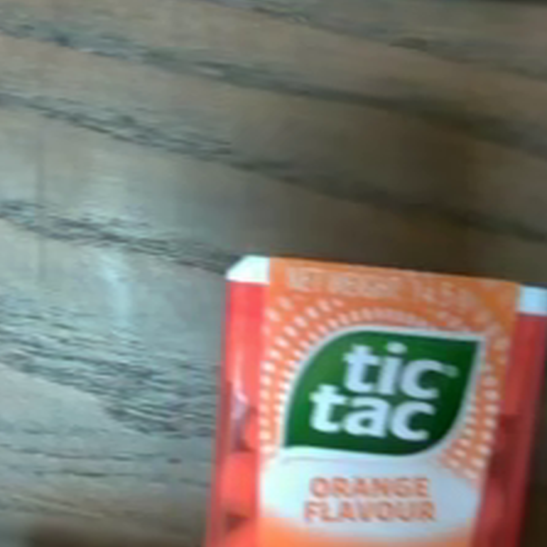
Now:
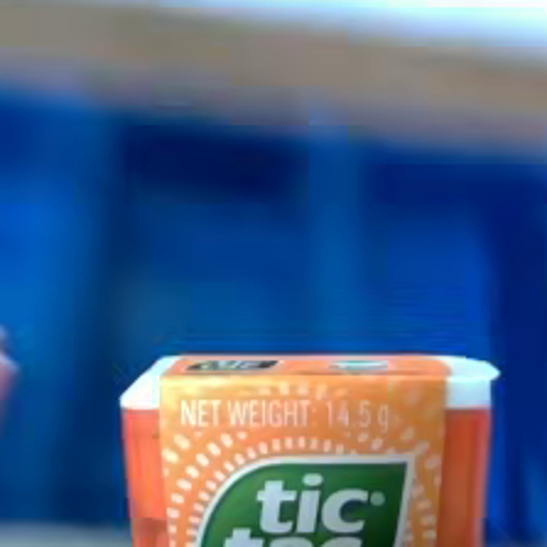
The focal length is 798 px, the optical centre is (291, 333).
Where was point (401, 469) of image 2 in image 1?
moved
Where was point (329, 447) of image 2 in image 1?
moved
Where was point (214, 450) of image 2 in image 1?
moved
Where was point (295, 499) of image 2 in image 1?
moved
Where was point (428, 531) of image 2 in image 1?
moved
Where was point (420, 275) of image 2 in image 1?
out of view
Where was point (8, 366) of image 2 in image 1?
out of view
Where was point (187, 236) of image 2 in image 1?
out of view
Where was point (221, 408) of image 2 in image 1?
moved
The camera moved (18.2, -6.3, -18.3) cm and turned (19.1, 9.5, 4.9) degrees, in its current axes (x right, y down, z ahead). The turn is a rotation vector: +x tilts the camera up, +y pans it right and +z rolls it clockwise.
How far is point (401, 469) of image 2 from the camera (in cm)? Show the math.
Match in image 1: it moved, so can't triangulate
Depth by eye ≈ 7.4 cm
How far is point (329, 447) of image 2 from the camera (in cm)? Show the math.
Match in image 1: it moved, so can't triangulate
Depth by eye ≈ 7.4 cm
